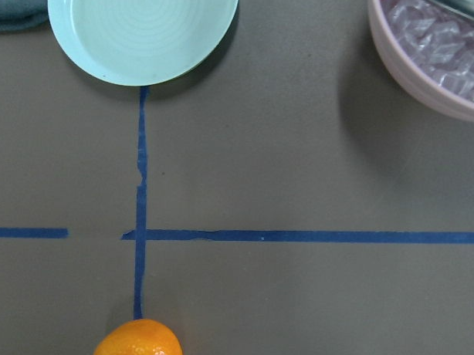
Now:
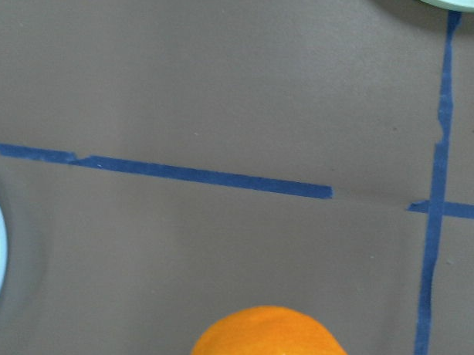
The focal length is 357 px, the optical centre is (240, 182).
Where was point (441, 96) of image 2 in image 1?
[139, 150]
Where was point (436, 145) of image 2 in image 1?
[138, 188]
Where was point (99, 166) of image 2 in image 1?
out of view
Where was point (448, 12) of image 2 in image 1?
[140, 87]
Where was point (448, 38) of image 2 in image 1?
[141, 105]
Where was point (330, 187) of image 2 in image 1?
[66, 229]
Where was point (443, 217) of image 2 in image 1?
[146, 241]
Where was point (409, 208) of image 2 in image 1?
[122, 238]
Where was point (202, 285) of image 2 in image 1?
out of view
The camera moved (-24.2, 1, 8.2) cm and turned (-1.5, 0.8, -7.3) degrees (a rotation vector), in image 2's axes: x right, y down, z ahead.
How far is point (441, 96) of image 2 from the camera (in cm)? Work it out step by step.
Match in image 1: (139, 150)
Lens distortion: small
Corrected for the turn = (139, 150) rotated by (1.5, -0.8, 7.3) degrees = (139, 127)
Parallax in x = 139 - 441 = -302 px
Pixels from centre = 139 - 240 = -101 px
Depth = (focal length × move right - pixels from centre × move ahead) / parallax = (357 × (-24.2) - (-101) × 8.2) / (-302) = (-8639.4 - (-828.2)) / (-302) = -7811.2 / (-302) = 25.9 cm
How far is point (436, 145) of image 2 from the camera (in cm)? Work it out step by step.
Match in image 1: (138, 188)
Lens distortion: small
Corrected for the turn = (138, 188) rotated by (1.5, -0.8, 7.3) degrees = (133, 165)
Parallax in x = 133 - 436 = -303 px
Pixels from centre = 133 - 240 = -107 px
Depth = (focal length × move right - pixels from centre × move ahead) / parallax = (357 × (-24.2) - (-107) × 8.2) / (-303) = (-8639.4 - (-877.4)) / (-303) = -7762 / (-303) = 25.6 cm
